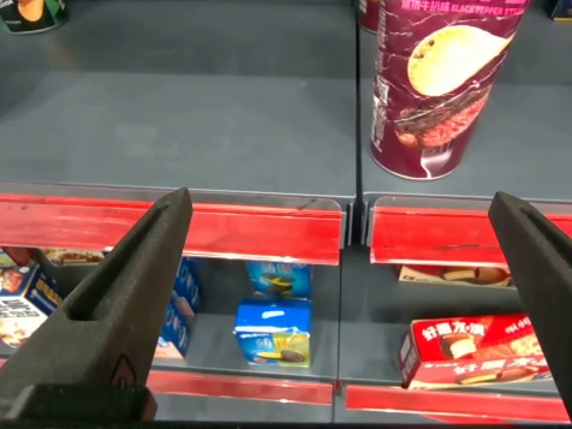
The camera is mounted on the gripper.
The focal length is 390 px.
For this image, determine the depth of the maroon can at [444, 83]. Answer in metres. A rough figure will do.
0.20 metres
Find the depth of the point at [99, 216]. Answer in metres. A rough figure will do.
0.28 metres
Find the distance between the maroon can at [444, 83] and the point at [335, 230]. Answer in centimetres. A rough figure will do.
11 centimetres
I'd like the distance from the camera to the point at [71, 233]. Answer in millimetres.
283 millimetres
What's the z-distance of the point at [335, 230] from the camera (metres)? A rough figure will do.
0.26 metres
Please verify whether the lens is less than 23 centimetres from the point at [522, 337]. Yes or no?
no
